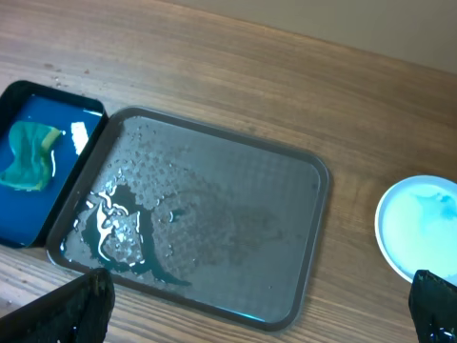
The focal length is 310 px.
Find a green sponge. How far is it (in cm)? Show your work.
Position in the image: (32, 136)
Edges: (20, 189), (38, 123)
Span in the image = √((38 - 20)² + (189 - 123)²) = 68 px
Physical span ≈ 11.6 cm
Depth = focal length × physical span / span in the image = 310 × 11.6 / 68 = 52.9 cm
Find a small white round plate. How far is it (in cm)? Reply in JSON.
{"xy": [432, 223], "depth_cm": 51.6}
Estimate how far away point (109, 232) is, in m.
0.493
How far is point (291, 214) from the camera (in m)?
0.517
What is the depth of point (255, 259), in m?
0.488
